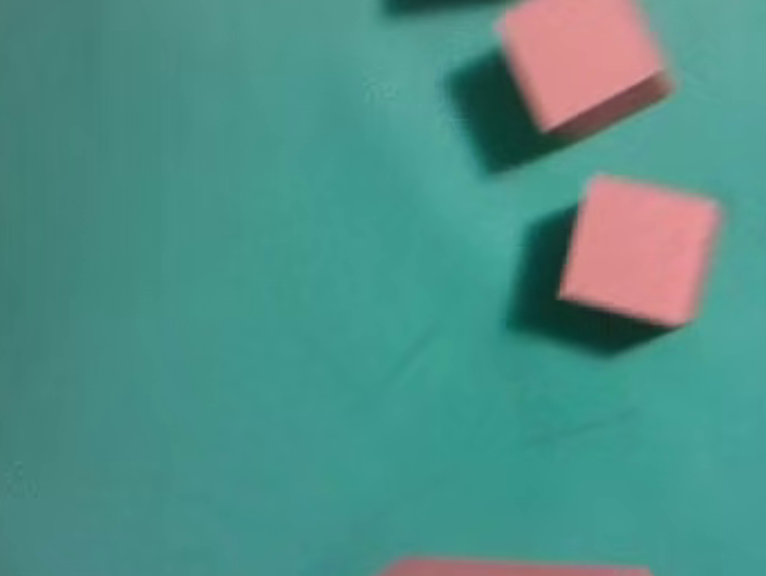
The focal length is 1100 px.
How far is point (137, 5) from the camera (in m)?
0.330
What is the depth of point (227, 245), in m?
0.325
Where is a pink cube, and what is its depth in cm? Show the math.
Pixel: (583, 54)
Opposite edges: (521, 84), (645, 22)
Size in the image = sqrt((645 - 521)^2 + (84 - 22)^2) = 139 px
True size: about 3.3 cm
Distance = focal length * true size / size in the image = 1100 * 3.3 / 139 = 26.1 cm
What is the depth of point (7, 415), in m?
0.353
